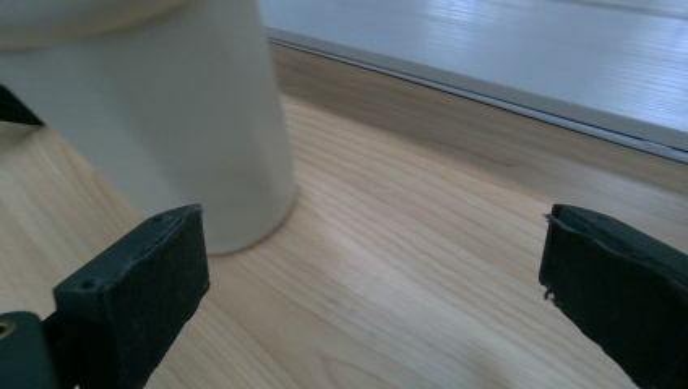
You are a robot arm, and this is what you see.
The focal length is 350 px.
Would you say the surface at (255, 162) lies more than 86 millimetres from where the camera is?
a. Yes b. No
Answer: a.
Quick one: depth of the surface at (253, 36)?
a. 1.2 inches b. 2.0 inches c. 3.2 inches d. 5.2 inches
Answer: d.
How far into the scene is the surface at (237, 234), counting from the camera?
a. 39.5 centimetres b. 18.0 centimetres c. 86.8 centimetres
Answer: b.
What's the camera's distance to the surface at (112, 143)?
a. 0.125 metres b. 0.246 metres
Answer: a.
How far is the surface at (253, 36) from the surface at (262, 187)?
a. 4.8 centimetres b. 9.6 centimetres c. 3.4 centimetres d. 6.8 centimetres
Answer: d.
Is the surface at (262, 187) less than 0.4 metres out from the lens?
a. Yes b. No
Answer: a.
